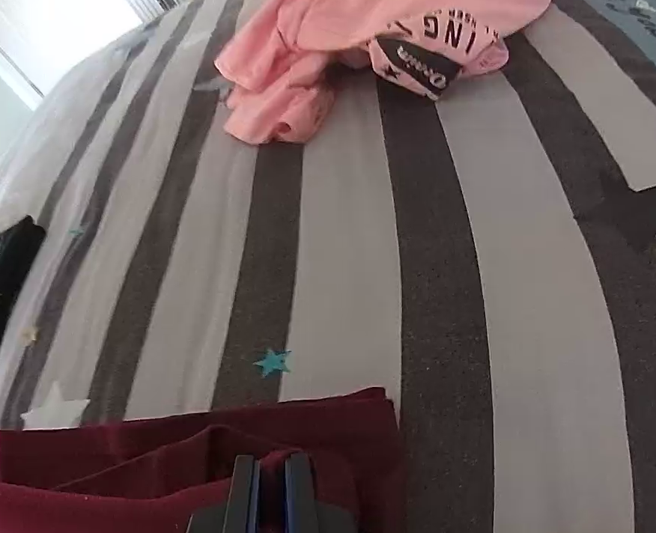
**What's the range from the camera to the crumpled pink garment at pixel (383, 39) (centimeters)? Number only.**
29.2

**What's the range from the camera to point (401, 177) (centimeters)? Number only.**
27.9

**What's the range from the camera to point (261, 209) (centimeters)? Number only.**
30.7

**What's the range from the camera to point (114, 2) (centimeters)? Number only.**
169.5

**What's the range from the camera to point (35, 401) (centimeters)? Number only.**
27.3

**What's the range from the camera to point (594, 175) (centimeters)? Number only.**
23.1

